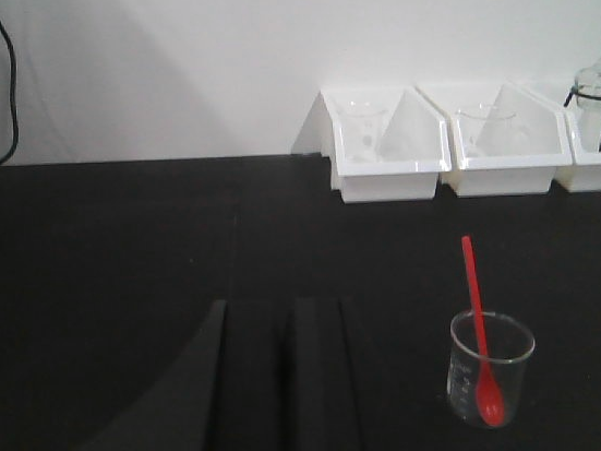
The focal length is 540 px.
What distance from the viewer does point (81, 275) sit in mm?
609

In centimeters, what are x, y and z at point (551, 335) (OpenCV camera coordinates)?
(23.1, 10.1, 51.6)

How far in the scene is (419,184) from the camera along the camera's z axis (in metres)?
0.750

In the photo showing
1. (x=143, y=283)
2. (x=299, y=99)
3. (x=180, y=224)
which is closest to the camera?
(x=143, y=283)

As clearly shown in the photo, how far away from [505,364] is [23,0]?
0.807 metres

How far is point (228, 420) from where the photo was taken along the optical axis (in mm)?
84

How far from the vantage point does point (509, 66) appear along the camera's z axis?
899 millimetres

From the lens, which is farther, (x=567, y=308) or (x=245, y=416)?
(x=567, y=308)

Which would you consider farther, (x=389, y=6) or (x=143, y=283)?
(x=389, y=6)

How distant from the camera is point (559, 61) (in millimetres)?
904

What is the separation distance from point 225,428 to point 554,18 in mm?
959

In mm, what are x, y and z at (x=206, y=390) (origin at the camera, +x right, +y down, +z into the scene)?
(-15, 25, 85)

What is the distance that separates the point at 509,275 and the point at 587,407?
0.186 m

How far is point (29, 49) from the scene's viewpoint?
817 millimetres

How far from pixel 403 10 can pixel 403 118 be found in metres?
0.167

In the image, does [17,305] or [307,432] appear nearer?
[307,432]

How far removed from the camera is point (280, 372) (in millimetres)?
95

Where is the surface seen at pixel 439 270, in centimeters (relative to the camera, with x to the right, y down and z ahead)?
(15.4, 5.0, 61.4)

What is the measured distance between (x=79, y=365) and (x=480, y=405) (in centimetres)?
33.8

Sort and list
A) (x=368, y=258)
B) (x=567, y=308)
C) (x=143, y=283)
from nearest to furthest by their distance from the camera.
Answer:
(x=567, y=308) < (x=143, y=283) < (x=368, y=258)

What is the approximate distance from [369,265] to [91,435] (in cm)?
33.3

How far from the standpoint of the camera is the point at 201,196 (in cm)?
78.5

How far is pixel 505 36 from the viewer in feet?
2.871
